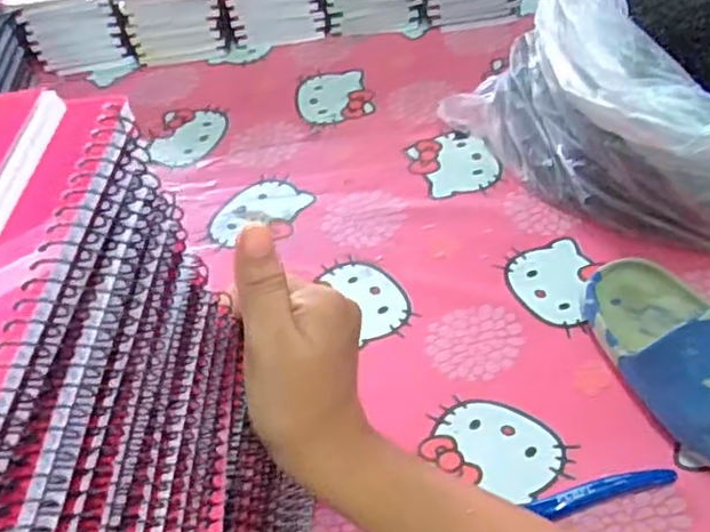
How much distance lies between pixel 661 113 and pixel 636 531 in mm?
251

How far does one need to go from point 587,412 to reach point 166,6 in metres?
0.571

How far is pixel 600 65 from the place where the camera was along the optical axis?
0.452 meters

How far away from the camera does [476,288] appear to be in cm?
52.8

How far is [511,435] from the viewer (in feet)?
1.454

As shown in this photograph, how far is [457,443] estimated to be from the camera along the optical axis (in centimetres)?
44.8

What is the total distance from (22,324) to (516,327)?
36.7 centimetres

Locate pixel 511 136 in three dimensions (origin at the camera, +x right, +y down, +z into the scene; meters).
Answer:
(0.134, -0.109, 0.599)

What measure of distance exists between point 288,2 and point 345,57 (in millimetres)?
77

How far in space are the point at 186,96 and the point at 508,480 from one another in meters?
0.506

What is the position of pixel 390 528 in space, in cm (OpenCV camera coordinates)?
(1.6, 11.4, 30.4)

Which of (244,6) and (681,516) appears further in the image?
(244,6)

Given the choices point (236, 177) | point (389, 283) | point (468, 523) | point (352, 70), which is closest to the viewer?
point (468, 523)

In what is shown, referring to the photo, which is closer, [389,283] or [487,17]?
[389,283]

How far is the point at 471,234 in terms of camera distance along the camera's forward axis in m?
0.563

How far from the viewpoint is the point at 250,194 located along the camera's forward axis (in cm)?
63.8

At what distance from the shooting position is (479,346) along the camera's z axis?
0.492m

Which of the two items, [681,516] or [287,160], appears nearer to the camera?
[681,516]

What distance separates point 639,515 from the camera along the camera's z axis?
392mm

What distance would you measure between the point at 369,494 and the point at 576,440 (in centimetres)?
18.2

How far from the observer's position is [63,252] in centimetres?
20.6

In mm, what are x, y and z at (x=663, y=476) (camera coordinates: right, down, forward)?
(181, 124, 394)

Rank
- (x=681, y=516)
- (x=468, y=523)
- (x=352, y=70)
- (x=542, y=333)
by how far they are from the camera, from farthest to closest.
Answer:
(x=352, y=70)
(x=542, y=333)
(x=681, y=516)
(x=468, y=523)
